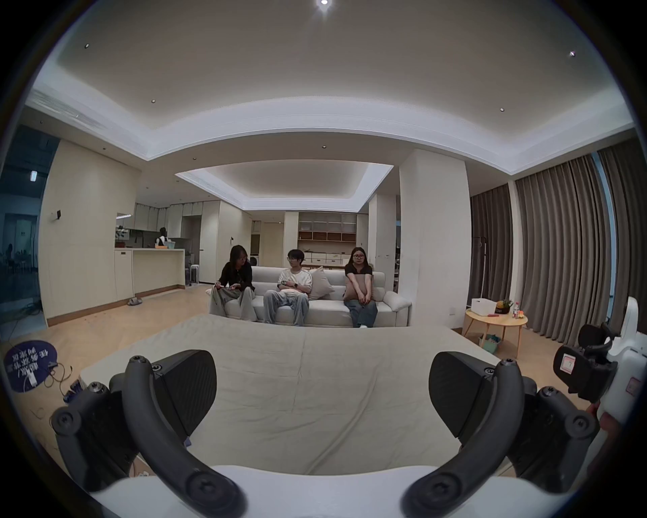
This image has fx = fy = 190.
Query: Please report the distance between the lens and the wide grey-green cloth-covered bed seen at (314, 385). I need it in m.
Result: 0.654 m
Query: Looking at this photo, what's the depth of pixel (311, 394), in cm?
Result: 59.7 cm
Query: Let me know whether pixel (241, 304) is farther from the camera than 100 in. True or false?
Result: false
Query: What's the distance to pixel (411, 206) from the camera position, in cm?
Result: 221.3 cm
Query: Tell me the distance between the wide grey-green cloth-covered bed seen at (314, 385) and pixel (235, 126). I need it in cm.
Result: 267.1 cm
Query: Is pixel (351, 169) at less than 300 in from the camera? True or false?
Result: true
